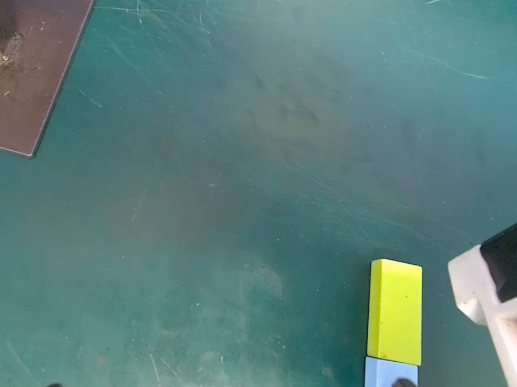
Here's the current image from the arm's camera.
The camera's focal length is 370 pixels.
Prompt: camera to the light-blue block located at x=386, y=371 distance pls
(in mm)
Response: 226 mm

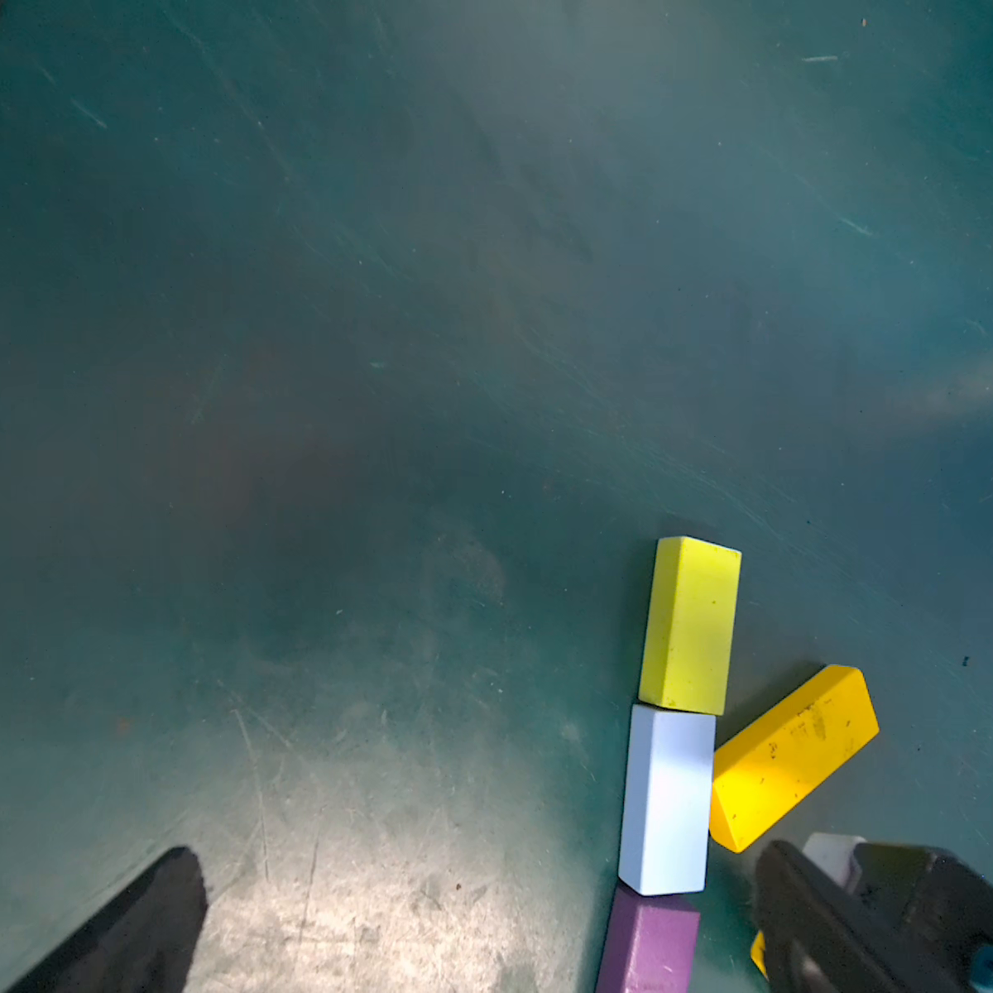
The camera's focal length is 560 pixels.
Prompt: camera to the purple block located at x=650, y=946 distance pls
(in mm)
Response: 192 mm

